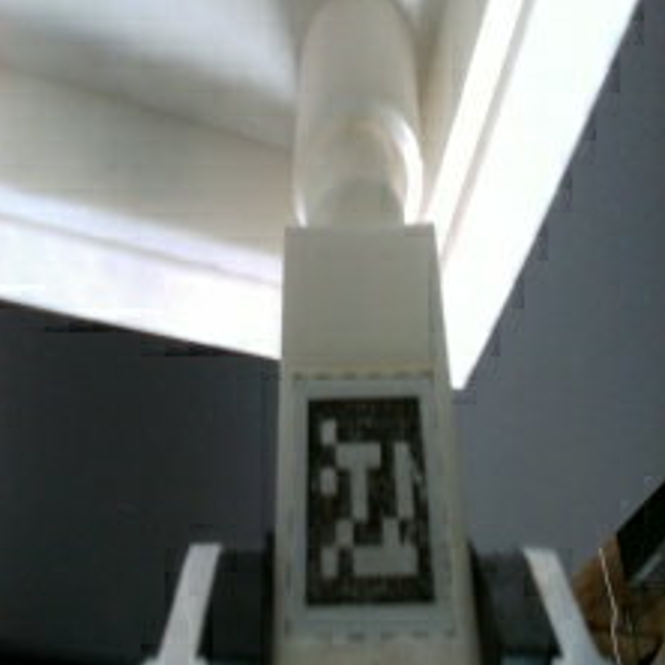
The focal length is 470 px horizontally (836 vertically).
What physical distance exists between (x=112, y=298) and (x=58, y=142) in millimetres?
27

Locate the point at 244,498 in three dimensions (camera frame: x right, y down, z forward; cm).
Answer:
(-4.9, 5.1, 26.1)

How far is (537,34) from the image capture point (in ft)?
0.319

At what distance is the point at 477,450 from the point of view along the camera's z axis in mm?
235

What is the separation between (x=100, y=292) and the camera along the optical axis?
5.37 inches

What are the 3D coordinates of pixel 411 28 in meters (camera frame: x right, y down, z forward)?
(0.021, -0.045, 0.125)

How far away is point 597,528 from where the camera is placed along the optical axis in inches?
10.84

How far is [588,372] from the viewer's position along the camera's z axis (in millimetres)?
204

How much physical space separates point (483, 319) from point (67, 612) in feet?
1.109

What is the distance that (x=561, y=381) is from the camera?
207 millimetres

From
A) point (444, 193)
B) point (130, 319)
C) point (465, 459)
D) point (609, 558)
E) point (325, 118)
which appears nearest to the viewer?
point (325, 118)

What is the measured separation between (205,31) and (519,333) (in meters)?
0.136

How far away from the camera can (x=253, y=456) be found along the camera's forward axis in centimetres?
24.0

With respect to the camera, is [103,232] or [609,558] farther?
[609,558]

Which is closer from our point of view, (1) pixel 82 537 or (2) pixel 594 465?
(2) pixel 594 465

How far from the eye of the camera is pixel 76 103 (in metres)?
0.134

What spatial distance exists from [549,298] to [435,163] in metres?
0.087

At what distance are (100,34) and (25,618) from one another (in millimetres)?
327

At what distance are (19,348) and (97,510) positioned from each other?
0.088 m

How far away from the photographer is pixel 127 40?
129mm

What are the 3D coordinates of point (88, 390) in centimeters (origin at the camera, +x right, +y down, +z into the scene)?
(-10.9, 1.5, 21.4)

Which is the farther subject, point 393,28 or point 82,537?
point 82,537

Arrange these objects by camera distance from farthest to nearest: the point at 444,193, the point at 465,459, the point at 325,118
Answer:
1. the point at 465,459
2. the point at 444,193
3. the point at 325,118
